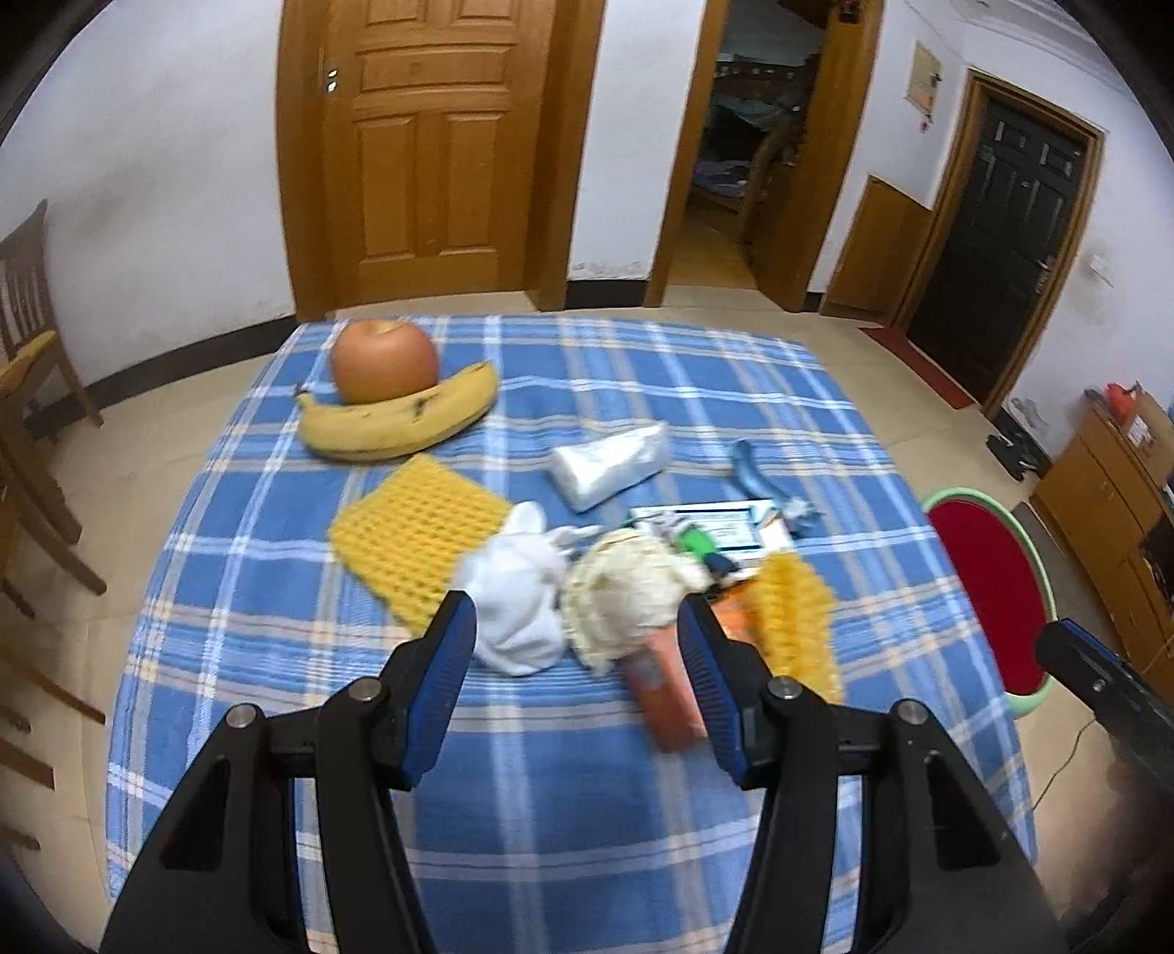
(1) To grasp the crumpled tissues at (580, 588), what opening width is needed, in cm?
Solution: 5.8 cm
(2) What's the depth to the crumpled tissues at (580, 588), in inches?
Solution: 7.1 in
